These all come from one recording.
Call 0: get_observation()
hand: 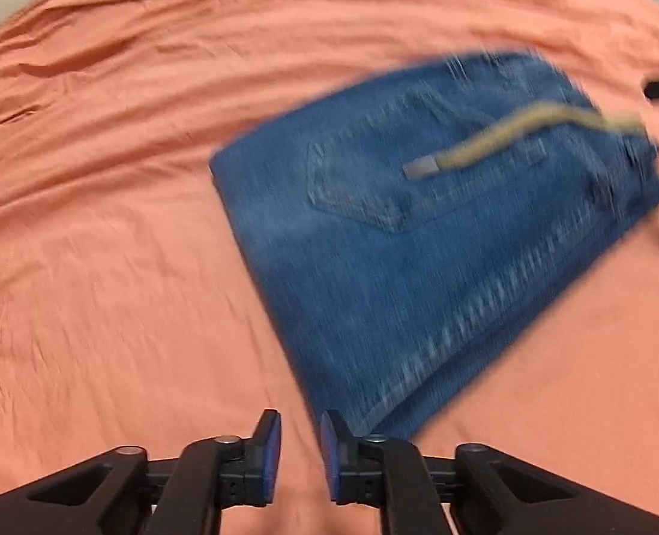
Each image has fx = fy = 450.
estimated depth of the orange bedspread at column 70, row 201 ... 41 centimeters.
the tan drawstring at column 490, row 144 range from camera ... 29 centimeters.
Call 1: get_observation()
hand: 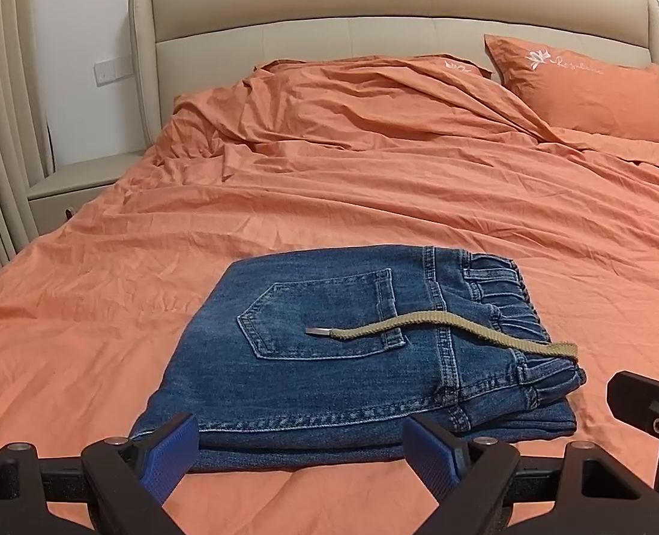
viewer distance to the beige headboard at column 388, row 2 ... 129 centimeters.
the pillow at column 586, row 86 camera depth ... 115 centimeters.
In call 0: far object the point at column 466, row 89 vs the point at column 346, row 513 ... The point at column 466, row 89.
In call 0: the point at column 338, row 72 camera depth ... 48 centimeters.
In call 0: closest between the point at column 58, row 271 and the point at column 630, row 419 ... The point at column 630, row 419.
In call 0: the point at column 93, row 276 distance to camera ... 33 centimeters.
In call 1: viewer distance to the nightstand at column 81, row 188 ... 130 centimeters.
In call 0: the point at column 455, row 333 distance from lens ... 21 centimeters.
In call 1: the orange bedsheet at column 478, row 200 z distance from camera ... 70 centimeters.
